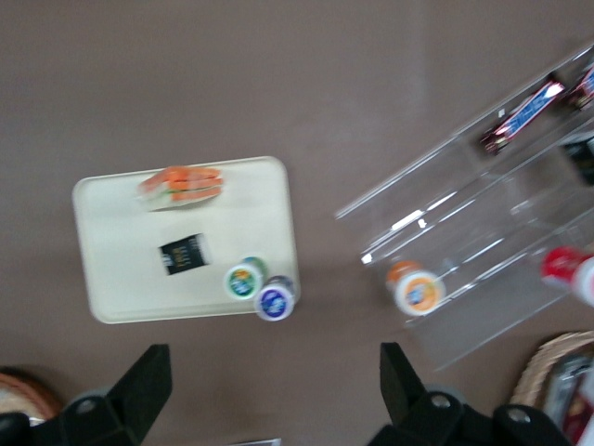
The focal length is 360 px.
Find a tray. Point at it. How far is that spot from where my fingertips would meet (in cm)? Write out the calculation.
Where the fingertips would meet: pixel (278, 346), depth ≈ 15.5 cm
Tray: pixel (244, 222), depth ≈ 62.5 cm
Forward = object depth - fingertip depth = 62.5 - 15.5 = 47.0 cm
Right of the fingertips ≈ -8.9 cm
Down from the fingertips ≈ -5.5 cm
Total distance = √(forward² + right² + down²) = √(47.0² + (-8.9)² + (-5.5)²) = 48.2 cm
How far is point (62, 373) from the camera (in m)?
0.680
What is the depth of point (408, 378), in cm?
10.9
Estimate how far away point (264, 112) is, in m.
0.607
